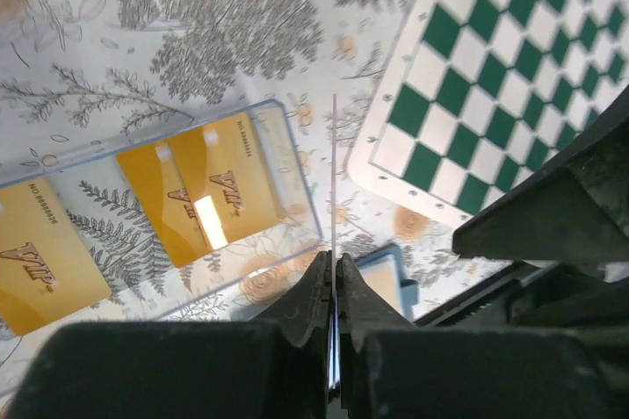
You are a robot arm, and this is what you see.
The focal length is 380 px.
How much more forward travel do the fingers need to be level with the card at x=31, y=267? about 3.4 cm
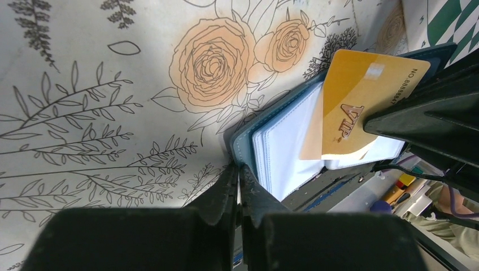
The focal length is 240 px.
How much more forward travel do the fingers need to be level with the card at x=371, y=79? about 3.6 cm
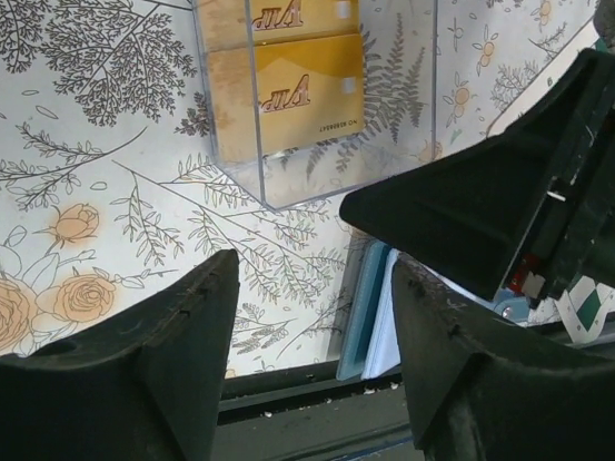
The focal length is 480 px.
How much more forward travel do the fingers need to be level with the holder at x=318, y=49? about 13.7 cm
